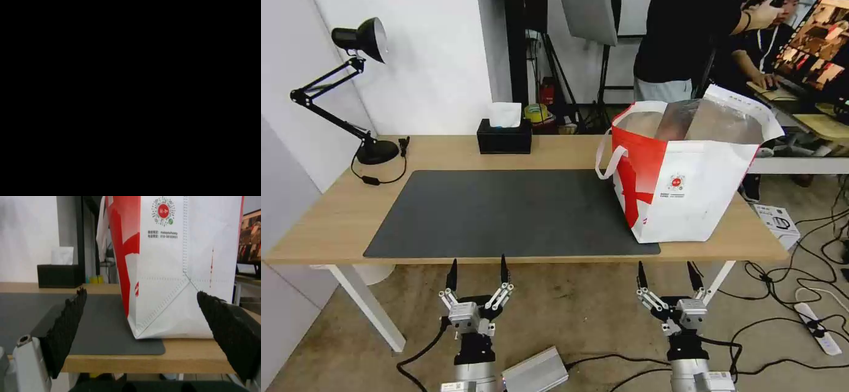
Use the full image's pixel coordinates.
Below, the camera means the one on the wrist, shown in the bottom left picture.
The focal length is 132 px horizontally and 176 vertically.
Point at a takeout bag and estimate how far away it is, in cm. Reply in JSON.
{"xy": [174, 267], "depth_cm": 25.5}
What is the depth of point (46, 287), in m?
0.712
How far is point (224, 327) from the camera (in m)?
0.089
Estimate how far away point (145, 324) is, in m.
0.270
